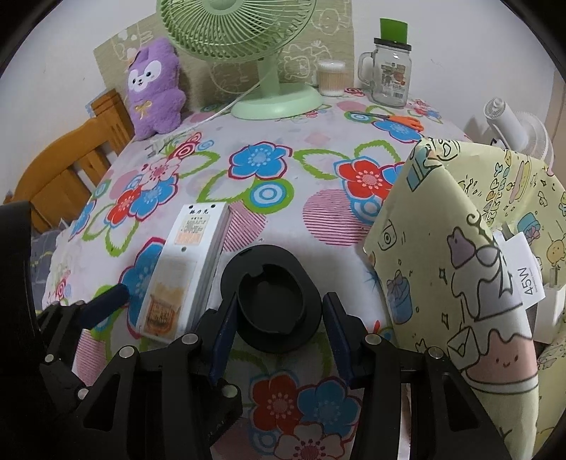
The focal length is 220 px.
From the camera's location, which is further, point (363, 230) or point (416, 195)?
point (363, 230)

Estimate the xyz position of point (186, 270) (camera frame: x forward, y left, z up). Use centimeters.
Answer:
(14.3, 6.7, -1.9)

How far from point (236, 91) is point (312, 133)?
278mm

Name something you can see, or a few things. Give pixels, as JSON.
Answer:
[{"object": "black ring-shaped holder", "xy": [271, 301]}]

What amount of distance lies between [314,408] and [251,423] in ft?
0.131

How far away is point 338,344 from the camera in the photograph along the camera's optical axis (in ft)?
0.271

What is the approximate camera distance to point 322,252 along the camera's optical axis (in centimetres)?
16.2

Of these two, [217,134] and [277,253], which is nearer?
[277,253]

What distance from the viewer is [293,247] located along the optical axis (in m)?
0.168

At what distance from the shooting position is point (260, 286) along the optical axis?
0.412 feet

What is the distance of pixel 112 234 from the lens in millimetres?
206

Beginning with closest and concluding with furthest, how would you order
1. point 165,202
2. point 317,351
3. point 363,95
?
point 317,351 → point 165,202 → point 363,95

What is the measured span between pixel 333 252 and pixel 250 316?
0.081 metres

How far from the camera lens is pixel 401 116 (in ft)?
0.971

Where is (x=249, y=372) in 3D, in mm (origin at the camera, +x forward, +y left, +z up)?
(118, 20, -81)

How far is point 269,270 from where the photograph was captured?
0.421ft

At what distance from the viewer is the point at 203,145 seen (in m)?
0.285

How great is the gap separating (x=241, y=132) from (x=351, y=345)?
310mm
